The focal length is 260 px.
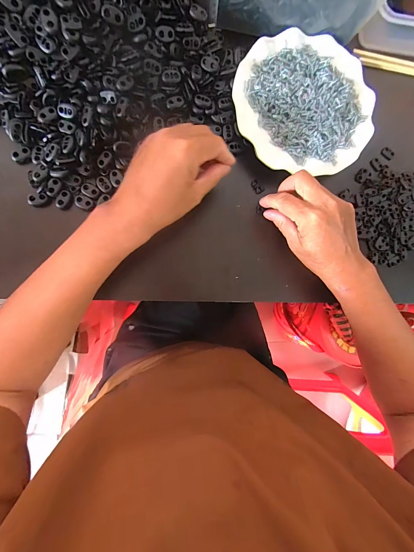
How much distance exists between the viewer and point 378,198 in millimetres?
361

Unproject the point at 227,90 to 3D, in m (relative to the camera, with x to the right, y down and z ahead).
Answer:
(0.025, -0.229, 0.327)

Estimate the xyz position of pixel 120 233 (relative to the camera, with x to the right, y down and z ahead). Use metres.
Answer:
(-0.077, -0.038, 0.237)

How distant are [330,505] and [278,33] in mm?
506

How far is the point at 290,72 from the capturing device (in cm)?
33.3

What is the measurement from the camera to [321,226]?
0.908 ft

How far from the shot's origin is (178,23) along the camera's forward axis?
0.967ft

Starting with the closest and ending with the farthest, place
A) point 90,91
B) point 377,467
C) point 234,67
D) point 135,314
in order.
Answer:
point 377,467 < point 90,91 < point 234,67 < point 135,314

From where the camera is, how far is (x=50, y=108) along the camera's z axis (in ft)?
0.930

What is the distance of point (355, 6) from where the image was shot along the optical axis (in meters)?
0.336

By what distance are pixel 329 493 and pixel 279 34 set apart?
49.7cm

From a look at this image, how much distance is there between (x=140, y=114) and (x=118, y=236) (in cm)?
16.3

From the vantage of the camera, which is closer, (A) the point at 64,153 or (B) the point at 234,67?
(A) the point at 64,153

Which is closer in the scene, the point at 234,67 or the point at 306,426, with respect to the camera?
the point at 306,426

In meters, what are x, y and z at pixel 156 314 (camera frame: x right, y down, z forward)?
(-0.084, 0.064, 0.440)

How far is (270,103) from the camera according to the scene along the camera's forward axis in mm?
334

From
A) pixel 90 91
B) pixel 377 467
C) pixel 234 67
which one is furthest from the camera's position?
pixel 234 67

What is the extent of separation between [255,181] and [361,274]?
0.554ft

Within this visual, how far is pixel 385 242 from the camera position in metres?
0.359

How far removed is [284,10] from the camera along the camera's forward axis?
0.319 m

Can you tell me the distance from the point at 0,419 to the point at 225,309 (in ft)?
1.108

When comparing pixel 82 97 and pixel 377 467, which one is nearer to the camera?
pixel 377 467

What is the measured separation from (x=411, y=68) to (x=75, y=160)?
0.516 metres
